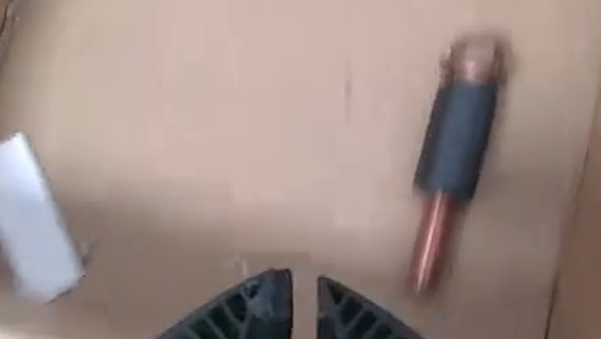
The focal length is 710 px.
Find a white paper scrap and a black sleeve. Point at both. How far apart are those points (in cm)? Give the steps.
White paper scrap: pixel (27, 216), depth ≈ 21.6 cm
Black sleeve: pixel (456, 152), depth ≈ 20.1 cm
Offset in the image plane ≈ 12.9 cm
Depth offset = 21.6 - 20.1 = 1.5 cm
Total distance = √(offset in the image plane² + depth offset²) = √(12.9² + 1.5²) = 13.0 cm
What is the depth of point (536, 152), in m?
0.22
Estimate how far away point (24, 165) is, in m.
0.22
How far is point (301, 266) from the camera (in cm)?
21.3
